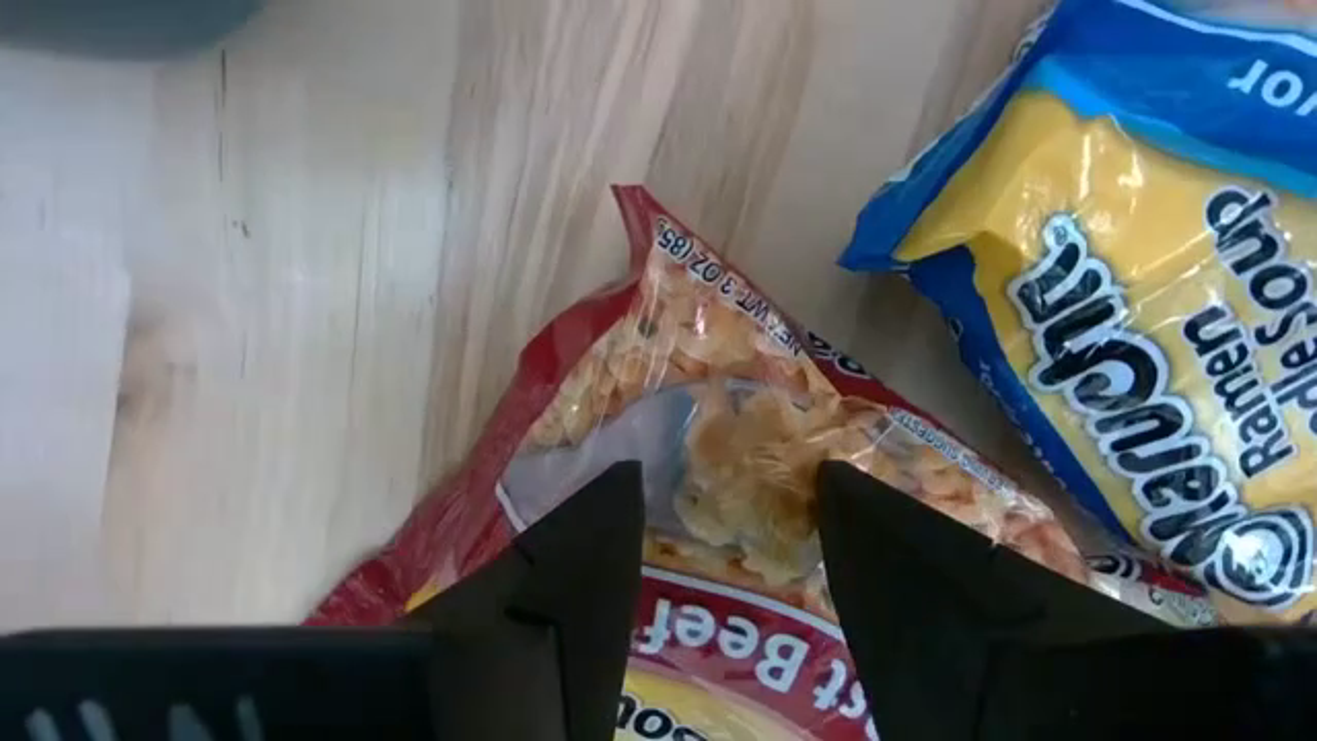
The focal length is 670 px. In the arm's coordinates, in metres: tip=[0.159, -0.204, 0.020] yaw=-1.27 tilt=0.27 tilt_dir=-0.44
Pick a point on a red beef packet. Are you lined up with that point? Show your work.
Red beef packet: at (721, 441)
Going straight down, the gripper lands at: (725, 492)
Offset right in the image ≈ -0.001 m
Offset up in the image ≈ 0.009 m
Image right, in the arm's axes = (cos(yaw), sin(yaw)) = (cos(-1.27), sin(-1.27)) = (0.296, -0.955)
Image up, in the arm's axes = (-sin(yaw), cos(yaw)) = (0.955, 0.296)
Move = offset right × image right + offset up × image up = -0.001 × (0.296, -0.955) + 0.009 × (0.955, 0.296) = (0.008, 0.004) m
Goal = tip + move = (0.159, -0.204) + (0.008, 0.004) = (0.167, -0.200) m
Length of the move = √(0.008² + 0.004²) = 0.009 m
Lined up (within 0.02 m)? 0.009 < 0.02, so yes
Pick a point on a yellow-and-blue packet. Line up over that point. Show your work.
Yellow-and-blue packet: at (1122, 332)
Going straight down, the gripper lands at: (725, 492)
Offset right in the image ≈ 0.066 m
Offset up in the image ≈ 0.026 m
Image right, in the arm's axes = (cos(yaw), sin(yaw)) = (cos(-1.27), sin(-1.27)) = (0.296, -0.955)
Image up, in the arm's axes = (-sin(yaw), cos(yaw)) = (0.955, 0.296)
Move = offset right × image right + offset up × image up = 0.066 × (0.296, -0.955) + 0.026 × (0.955, 0.296) = (0.044, -0.055) m
Goal = tip + move = (0.159, -0.204) + (0.044, -0.055) = (0.203, -0.259) m
Length of the move = √(0.044² + (-0.055)²) = 0.070 m
Lined up before moving (within 0.02 m)? 0.070 ≥ 0.02, so no
